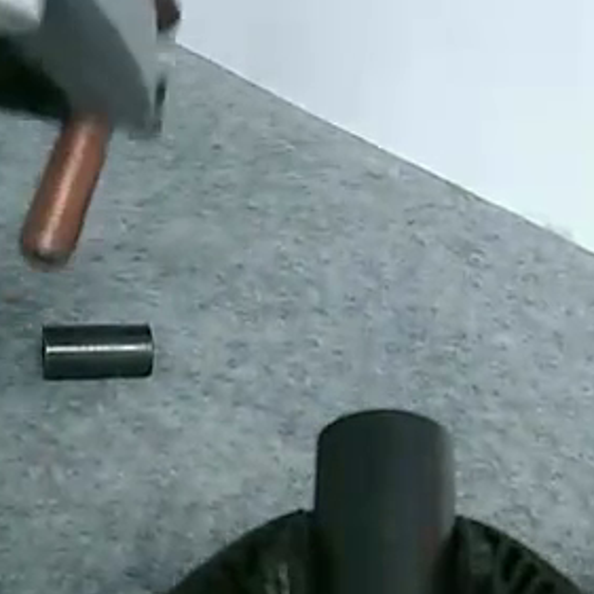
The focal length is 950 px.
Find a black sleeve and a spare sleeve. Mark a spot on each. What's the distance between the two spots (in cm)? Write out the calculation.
Black sleeve: at (385, 487), depth: about 12.8 cm
Spare sleeve: at (100, 349), depth: about 31.0 cm
Gap in the image plane: about 10.4 cm
Depth gap = 31.0 - 12.8 = 18.2 cm
Distance = sqrt(gap in the image plane^2 + depth gap^2) = sqrt(10.4^2 + 18.2^2) = 21.0 cm
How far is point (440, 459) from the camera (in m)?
0.135
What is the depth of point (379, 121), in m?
0.528
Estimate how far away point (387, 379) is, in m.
0.357
